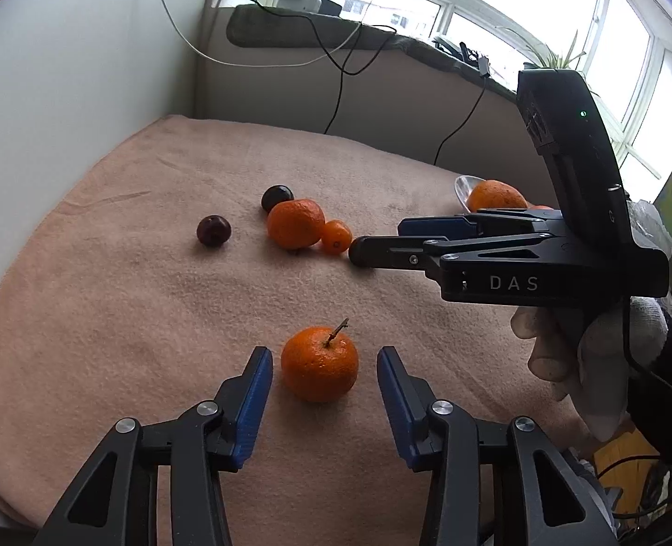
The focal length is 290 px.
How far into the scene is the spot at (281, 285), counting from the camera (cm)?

Estimated at 17.7 cm.

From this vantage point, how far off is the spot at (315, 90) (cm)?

About 43.3 cm.

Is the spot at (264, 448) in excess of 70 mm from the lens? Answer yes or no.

Yes.

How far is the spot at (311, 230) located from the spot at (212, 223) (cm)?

About 6.8 cm, straight-line.

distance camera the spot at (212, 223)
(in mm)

Somewhere near 175 mm.

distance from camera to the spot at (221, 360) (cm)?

About 13.3 cm from the camera.

